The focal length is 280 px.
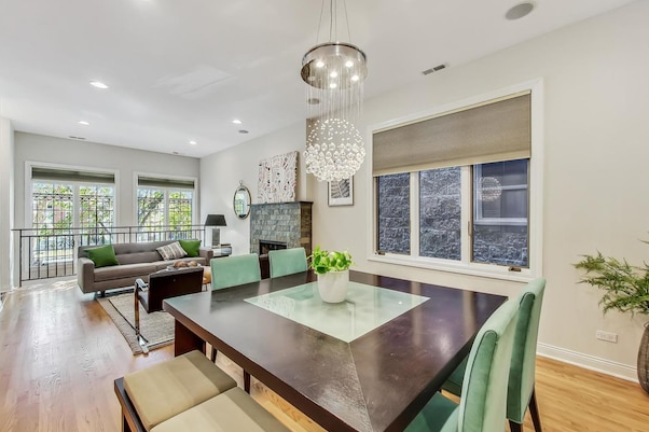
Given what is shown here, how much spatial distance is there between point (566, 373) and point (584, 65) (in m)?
2.55

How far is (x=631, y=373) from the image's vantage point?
7.28 ft

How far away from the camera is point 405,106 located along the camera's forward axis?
348cm

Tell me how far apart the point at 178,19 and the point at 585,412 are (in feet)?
13.6

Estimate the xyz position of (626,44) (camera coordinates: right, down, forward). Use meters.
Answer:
(2.36, -1.34, 2.22)

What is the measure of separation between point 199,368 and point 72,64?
11.4 feet

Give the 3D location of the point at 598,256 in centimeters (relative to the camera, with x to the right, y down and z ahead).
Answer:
(220, 33, 230)

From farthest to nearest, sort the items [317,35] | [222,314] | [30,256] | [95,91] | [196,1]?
[30,256] > [95,91] > [317,35] > [196,1] > [222,314]

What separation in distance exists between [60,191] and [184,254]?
9.78 feet

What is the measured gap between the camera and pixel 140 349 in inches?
108

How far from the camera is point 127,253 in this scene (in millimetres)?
5269

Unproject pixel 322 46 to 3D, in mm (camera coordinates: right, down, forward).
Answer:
(-11, -1057, 1749)

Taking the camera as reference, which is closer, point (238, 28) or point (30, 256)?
point (238, 28)

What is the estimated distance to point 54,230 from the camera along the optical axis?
18.7 ft

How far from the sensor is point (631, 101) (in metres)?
2.21

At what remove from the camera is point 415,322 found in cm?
151

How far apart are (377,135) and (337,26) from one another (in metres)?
1.60

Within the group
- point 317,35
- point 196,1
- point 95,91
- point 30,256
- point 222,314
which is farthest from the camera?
point 30,256

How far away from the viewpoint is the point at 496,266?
2879mm

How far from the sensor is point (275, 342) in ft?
4.14

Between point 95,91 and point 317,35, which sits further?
point 95,91

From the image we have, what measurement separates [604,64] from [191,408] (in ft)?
12.0
